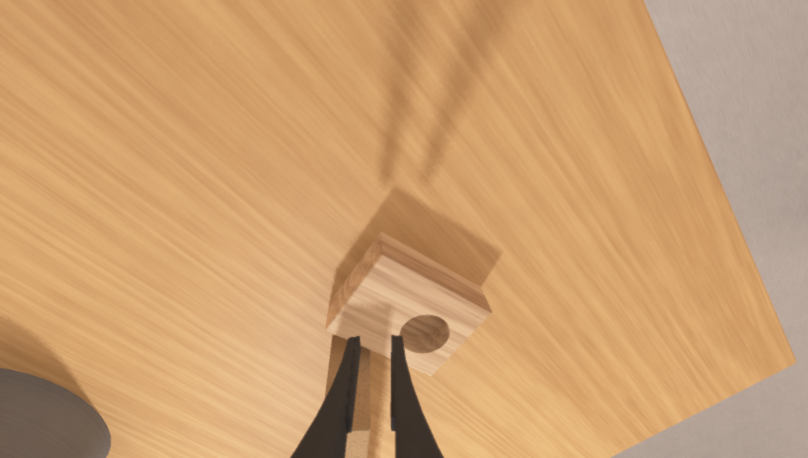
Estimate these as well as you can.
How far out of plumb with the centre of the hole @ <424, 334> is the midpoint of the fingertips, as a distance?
1.3 inches
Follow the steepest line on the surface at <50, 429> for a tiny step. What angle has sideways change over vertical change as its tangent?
0°
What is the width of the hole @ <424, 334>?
1.0 inches
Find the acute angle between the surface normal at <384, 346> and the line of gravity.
0°
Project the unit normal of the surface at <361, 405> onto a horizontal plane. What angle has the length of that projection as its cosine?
0°
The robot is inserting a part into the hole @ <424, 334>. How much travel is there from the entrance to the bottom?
0.5 inches
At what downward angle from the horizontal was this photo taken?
62°
